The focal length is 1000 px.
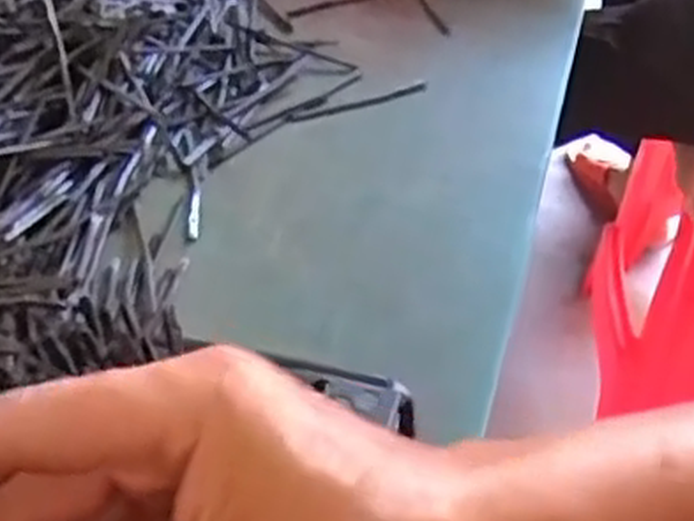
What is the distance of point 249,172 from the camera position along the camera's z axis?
606mm

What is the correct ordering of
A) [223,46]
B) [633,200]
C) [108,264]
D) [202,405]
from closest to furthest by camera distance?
[202,405]
[108,264]
[223,46]
[633,200]

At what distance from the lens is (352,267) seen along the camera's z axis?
22.17 inches

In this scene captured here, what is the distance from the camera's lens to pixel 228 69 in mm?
671

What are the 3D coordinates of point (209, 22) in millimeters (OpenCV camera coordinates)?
(-94, -166, 704)

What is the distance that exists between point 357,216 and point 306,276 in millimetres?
54

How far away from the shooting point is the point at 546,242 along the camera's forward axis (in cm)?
152.0

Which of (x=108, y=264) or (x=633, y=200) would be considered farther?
(x=633, y=200)

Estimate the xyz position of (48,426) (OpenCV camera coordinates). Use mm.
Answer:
(-61, 34, 227)

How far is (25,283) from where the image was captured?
52.8cm

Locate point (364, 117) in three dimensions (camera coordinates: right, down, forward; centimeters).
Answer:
(1.2, -9.3, 65.2)

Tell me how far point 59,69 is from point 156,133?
6.7 centimetres

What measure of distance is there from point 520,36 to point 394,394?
1.370ft

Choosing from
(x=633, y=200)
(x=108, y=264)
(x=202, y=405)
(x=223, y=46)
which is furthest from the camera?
(x=633, y=200)

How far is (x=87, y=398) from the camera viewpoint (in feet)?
0.750

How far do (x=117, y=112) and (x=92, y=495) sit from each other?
41.1 centimetres

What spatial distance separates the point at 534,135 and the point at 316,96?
14.5cm

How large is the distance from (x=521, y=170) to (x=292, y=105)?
0.505ft

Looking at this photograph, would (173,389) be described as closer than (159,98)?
Yes

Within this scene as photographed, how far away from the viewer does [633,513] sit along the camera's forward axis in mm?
266

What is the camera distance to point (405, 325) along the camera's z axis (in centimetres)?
54.1

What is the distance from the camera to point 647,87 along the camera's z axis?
86.6 cm

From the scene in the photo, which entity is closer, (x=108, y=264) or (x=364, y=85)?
(x=108, y=264)
